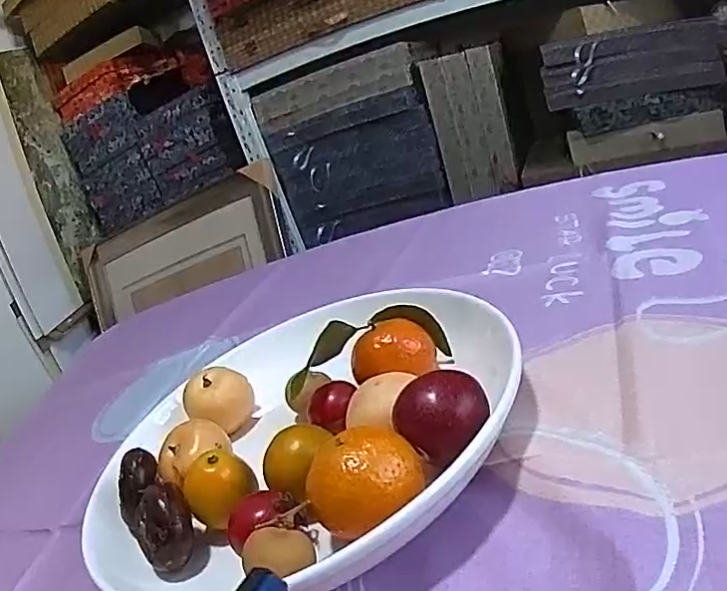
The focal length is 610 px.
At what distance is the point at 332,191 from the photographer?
1480 mm

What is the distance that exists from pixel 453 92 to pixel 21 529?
1.198m

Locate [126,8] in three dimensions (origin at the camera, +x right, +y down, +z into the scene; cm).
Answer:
(-72.7, -84.8, 156.0)

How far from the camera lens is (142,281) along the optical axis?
158.6 centimetres

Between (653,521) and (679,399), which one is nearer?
(653,521)

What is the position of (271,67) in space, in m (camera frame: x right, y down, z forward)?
(-0.237, -0.540, 1.375)

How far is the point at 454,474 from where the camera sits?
214 millimetres

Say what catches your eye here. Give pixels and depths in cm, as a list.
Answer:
- plate [503,355]: 29.1 cm

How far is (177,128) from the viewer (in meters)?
1.572

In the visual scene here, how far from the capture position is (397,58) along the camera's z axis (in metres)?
1.323

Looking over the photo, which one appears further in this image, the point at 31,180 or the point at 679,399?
the point at 31,180

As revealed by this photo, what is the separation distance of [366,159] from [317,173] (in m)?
0.128

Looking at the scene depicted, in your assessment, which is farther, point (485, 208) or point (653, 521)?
point (485, 208)

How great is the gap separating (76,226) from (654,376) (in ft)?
5.805

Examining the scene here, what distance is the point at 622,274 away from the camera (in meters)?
0.396

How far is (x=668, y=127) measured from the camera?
3.816 ft

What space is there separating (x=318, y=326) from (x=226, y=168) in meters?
1.248

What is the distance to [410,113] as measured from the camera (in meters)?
1.357
